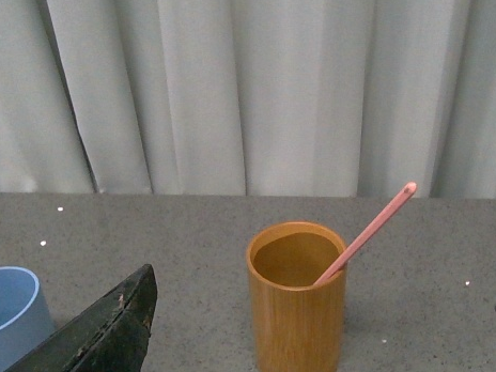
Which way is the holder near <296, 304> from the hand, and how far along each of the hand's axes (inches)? left: 0.1, down: 6.7 and forward: 6.0
